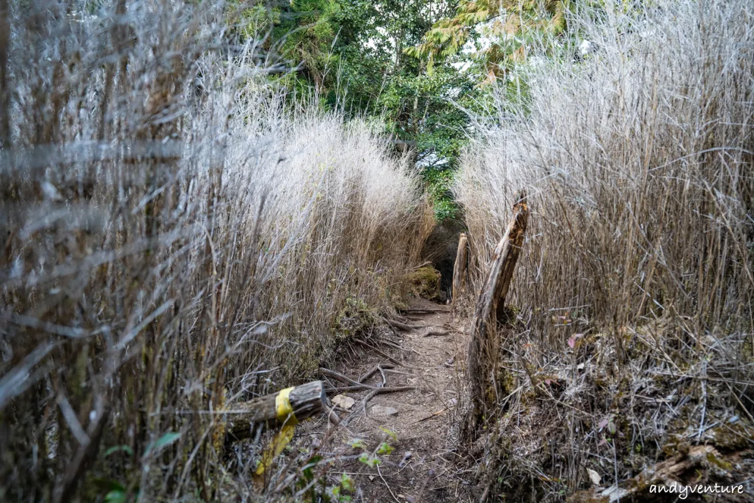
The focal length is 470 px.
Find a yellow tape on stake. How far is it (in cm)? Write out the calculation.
Pixel: (283, 431)
Endpoints: (261, 475), (293, 388)
Size in the image = √((293 - 261)² + (475 - 388)²) = 93 px
Actual size ≈ 28.0 cm
Distance from the camera = focal length × actual size / size in the image = 470 × 28.0 / 93 = 141.5 cm
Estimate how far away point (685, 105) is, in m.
1.949
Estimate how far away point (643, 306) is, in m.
1.919
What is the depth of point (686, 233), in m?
1.886
